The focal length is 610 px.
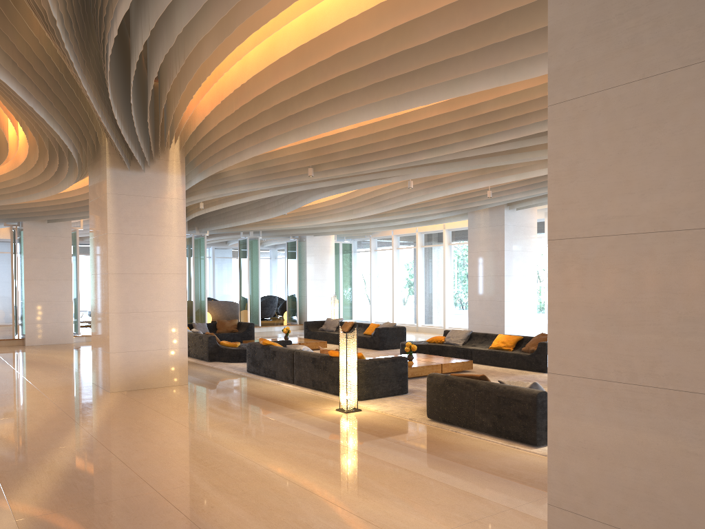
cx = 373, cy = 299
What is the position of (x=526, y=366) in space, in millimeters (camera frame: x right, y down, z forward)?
(2907, 1262, 11623)

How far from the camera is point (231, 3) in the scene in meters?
4.57

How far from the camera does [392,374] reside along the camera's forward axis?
900 centimetres

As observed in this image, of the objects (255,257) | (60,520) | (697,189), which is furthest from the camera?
(255,257)

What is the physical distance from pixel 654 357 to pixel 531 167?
27.6 ft

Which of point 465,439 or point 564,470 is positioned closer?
point 564,470

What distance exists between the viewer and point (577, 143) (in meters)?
2.73

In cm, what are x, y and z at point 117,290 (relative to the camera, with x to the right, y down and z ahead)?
(-405, -15, 965)

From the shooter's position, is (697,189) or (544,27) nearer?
(697,189)

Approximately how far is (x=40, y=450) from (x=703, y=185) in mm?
6393

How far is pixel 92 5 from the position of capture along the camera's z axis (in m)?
5.03

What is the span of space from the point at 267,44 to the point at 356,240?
60.3 feet

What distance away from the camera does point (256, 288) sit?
72.5 ft

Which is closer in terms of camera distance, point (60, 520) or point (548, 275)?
point (548, 275)

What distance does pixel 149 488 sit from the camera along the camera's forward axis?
5044 millimetres

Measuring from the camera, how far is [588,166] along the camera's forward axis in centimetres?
269

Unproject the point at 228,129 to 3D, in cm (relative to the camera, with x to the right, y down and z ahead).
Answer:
(-196, -231, 826)

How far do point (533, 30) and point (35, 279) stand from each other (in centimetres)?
1659

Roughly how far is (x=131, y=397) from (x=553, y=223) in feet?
26.1

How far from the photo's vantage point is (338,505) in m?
4.62

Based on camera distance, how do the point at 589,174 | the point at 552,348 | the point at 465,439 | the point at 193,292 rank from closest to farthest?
the point at 589,174, the point at 552,348, the point at 465,439, the point at 193,292

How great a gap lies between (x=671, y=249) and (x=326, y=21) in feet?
13.4

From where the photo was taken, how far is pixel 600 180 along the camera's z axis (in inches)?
104
